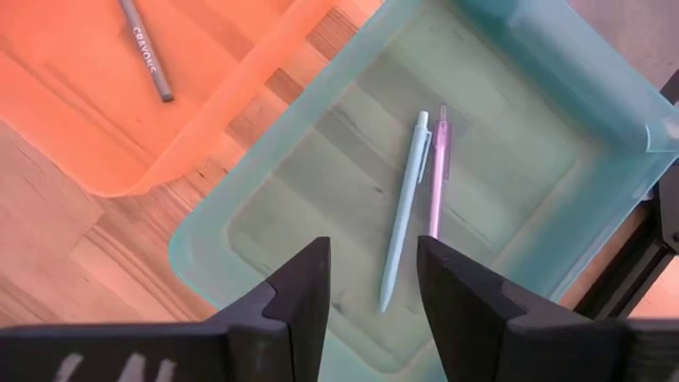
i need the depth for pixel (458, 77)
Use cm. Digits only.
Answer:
26
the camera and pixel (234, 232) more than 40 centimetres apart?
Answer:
No.
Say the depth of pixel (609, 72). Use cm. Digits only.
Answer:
21
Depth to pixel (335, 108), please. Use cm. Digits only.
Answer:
25
